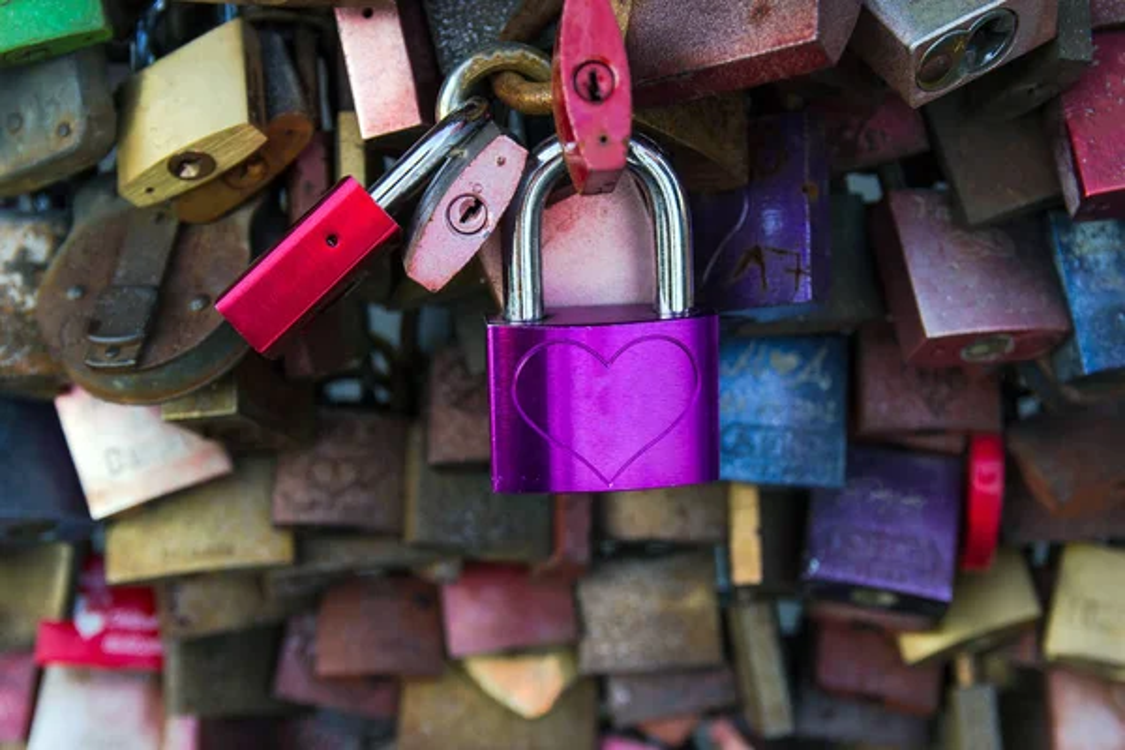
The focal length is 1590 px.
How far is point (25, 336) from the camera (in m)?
0.33
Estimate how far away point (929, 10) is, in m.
0.27
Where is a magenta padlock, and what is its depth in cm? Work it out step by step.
Pixel: (604, 360)
Edge pixels: (597, 488), (634, 135)
Size in the image = √((634 − 597)² + (488 − 135)²) = 355 px
Real size ≈ 6.2 cm
Depth = focal length × real size ÷ size in the image = 1590 × 6.2 ÷ 355 = 27.8 cm
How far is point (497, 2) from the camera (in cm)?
30.3
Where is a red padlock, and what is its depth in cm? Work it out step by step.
Pixel: (336, 240)
Edge pixels: (239, 332), (484, 102)
Size in the image = √((484 − 239)² + (332 − 102)²) = 336 px
Real size ≈ 5.7 cm
Depth = focal length × real size ÷ size in the image = 1590 × 5.7 ÷ 336 = 27.0 cm
